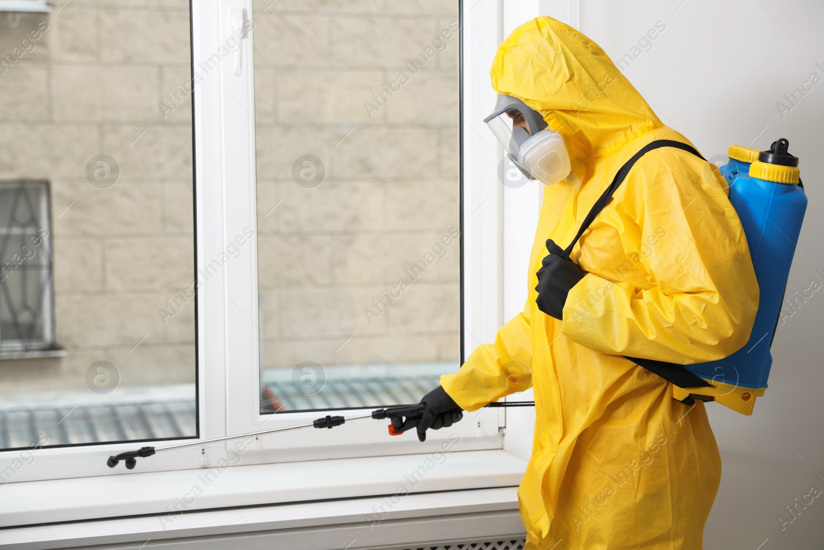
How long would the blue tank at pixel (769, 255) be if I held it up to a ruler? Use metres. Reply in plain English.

Somewhere around 0.42m.

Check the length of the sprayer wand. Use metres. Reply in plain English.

Probably 0.89m.

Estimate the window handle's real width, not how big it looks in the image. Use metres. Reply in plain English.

The window handle: about 0.03m.

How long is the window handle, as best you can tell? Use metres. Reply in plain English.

0.16m end to end.

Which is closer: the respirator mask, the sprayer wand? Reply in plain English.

Going with the respirator mask.

